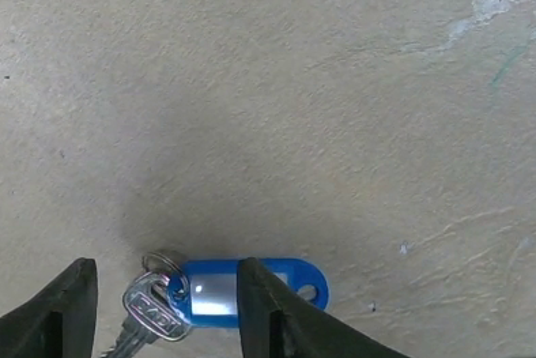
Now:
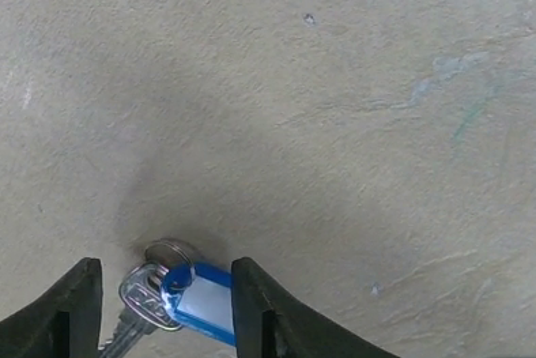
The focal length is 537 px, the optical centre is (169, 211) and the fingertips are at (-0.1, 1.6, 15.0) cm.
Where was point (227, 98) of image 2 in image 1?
[257, 39]
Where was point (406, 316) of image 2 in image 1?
[435, 278]
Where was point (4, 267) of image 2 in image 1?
[23, 216]
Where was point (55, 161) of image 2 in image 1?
[79, 104]
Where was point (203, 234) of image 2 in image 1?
[226, 183]
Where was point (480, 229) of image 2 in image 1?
[518, 184]
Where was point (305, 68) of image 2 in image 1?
[338, 8]
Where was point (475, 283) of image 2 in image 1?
[511, 244]
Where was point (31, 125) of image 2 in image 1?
[58, 67]
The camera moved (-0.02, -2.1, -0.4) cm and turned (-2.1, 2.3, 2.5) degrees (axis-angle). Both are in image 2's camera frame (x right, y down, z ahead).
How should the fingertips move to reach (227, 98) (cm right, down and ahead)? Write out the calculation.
In image 1: (257, 39)
Lens distortion: small
Without the rotation = (257, 39) rotated by (2.1, -2.3, -2.5) degrees = (228, 15)
Parallax in y = 15 - 98 = -83 px
Pixels from centre = 15 - 211 = -196 px
Depth = (focal length * move down - pixels from centre * move ahead) / parallax = (537 * (-2.1) - (-196) * (-0.4)) / (-83) = (-1127.7 - 78.4) / (-83) = -1206.1 / (-83) = 14.5 cm
Right of the camera = (x - centre x) * depth / focal length = (227 - 169) * 14.5 / 537 = 1.6 cm
Down from the camera = (y - centre y) * depth / focal length = (98 - 211) * 14.5 / 537 = -3.1 cm
Offset = (right, down, depth) - fingertips = (1.6, -3.1, 14.5) - (-0.1, 1.6, 15.0) = (1.7, -4.7, -0.5) cm
If I closed now, would that point be between the fingertips? no
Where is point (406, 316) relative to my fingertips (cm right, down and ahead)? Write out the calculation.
In image 1: (435, 278)
Lens distortion: small
Without the rotation = (435, 278) rotated by (2.1, -2.3, -2.5) degrees = (410, 246)
Parallax in y = 246 - 316 = -70 px
Pixels from centre = 246 - 211 = 35 px
Depth = (focal length * move down - pixels from centre * move ahead) / parallax = (537 * (-2.1) - 35 * (-0.4)) / (-70) = (-1127.7 - (-14)) / (-70) = -1113.7 / (-70) = 15.9 cm
Right of the camera = (x - centre x) * depth / focal length = (406 - 169) * 15.9 / 537 = 7.0 cm
Down from the camera = (y - centre y) * depth / focal length = (316 - 211) * 15.9 / 537 = 3.1 cm
Offset = (right, down, depth) - fingertips = (7.0, 3.1, 15.9) - (-0.1, 1.6, 15.0) = (7.1, 1.5, 0.9) cm
If I closed now, would that point be between the fingertips? no
